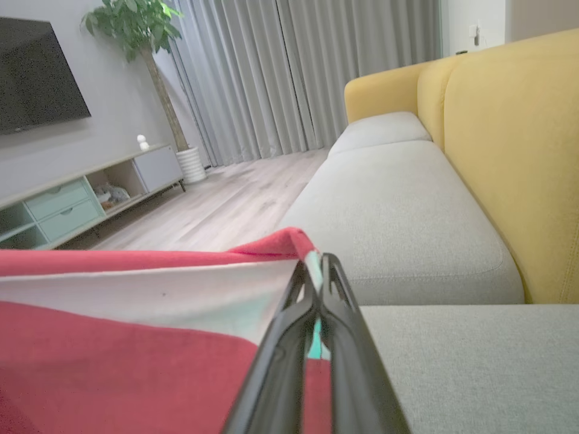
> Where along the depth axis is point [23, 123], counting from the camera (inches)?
Estimated at 85.5in.
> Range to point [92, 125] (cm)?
Approximately 273.9cm.
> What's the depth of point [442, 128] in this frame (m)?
Looks like 1.382m.
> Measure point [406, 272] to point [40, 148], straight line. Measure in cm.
Around 278.6cm, point to point.
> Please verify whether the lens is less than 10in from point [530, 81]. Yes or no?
No.
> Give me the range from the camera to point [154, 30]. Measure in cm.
I'd estimate 297.9cm.
